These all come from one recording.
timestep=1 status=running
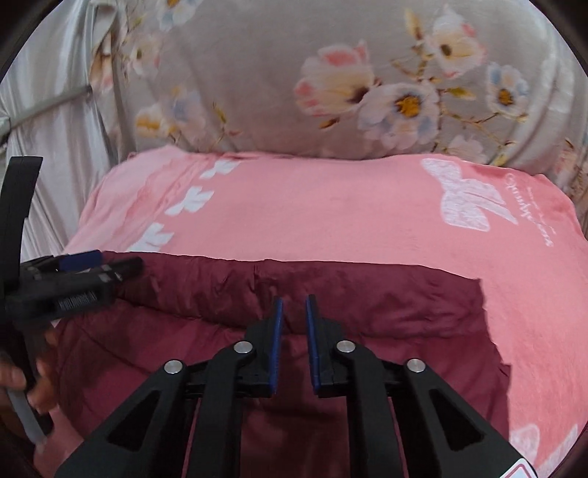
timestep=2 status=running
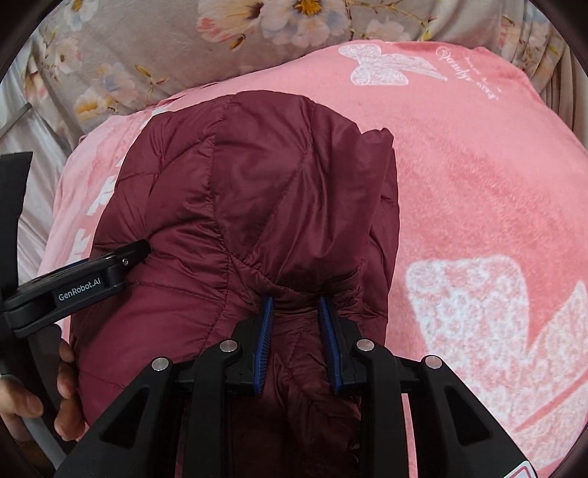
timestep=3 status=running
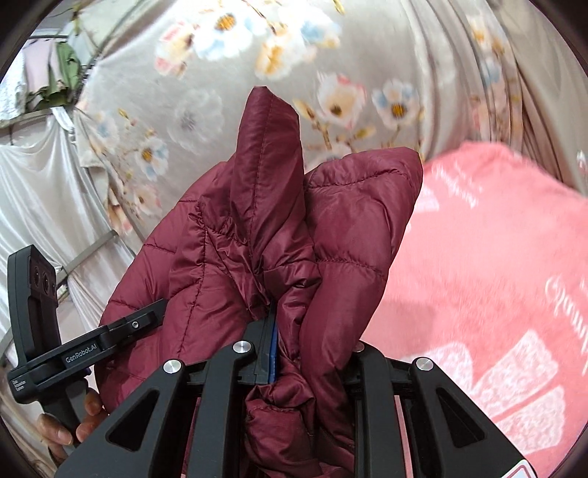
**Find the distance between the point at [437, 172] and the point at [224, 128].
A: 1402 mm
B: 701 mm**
B

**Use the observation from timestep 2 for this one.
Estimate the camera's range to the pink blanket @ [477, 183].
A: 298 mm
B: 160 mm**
B

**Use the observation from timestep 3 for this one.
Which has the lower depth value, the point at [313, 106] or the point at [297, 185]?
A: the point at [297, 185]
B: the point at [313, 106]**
A

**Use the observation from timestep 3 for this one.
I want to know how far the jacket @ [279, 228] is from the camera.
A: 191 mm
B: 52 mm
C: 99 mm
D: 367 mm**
C

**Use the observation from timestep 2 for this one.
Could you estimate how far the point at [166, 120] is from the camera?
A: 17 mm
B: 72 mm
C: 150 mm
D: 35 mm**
C

